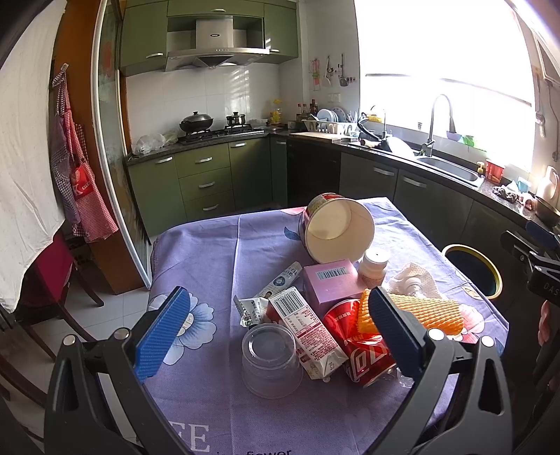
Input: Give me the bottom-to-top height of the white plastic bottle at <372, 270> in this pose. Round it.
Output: It's 8 centimetres tall.
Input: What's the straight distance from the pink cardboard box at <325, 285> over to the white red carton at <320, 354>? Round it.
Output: roughly 11 centimetres
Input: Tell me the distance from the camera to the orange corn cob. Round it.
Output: Roughly 18 centimetres from the viewpoint.
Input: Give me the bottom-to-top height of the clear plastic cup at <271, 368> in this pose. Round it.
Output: I'd say 8 centimetres.
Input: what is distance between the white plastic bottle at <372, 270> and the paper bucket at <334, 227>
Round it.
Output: Around 18 centimetres.
